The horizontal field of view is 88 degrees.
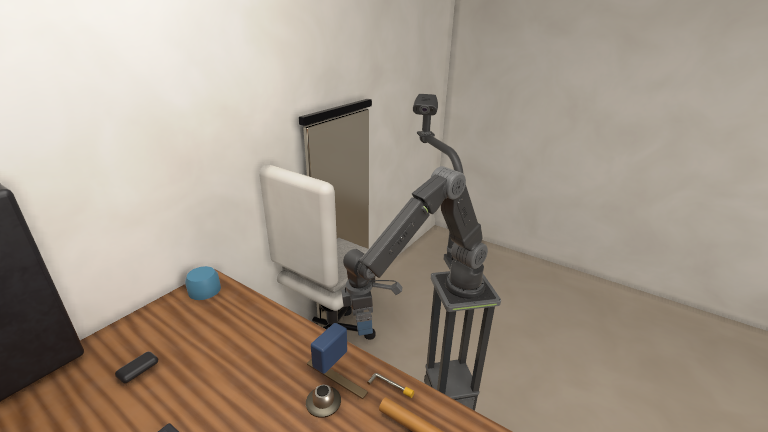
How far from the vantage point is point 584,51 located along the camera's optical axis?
2.481 m

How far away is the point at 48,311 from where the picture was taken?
1.140m

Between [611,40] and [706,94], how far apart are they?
0.601m

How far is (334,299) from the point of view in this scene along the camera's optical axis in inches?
73.76

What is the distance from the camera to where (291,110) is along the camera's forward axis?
1816mm

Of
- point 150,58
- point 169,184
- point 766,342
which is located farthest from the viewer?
point 766,342

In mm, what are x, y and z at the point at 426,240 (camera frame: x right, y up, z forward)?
(363, -209, 3389)

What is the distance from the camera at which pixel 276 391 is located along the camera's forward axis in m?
1.161

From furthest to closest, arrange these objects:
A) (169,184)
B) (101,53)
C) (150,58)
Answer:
(169,184), (150,58), (101,53)

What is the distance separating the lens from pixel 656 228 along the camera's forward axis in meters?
2.627

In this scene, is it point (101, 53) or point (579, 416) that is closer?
point (101, 53)

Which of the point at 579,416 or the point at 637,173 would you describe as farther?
the point at 637,173

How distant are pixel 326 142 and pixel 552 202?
6.022 feet

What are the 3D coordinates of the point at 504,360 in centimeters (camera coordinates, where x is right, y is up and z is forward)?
(68.1, -81.6, 224.1)

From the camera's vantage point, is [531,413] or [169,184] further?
[531,413]

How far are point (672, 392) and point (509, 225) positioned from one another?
1.506 meters

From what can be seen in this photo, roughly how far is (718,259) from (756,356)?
0.578 metres

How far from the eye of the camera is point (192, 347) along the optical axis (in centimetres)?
130.3

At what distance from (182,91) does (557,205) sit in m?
2.550

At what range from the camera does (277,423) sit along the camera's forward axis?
3.516ft

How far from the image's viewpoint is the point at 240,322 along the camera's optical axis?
1.410 meters

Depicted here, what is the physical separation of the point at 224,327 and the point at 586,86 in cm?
250.7

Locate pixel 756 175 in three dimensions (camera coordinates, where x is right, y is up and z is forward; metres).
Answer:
(2.105, 0.229, 2.242)
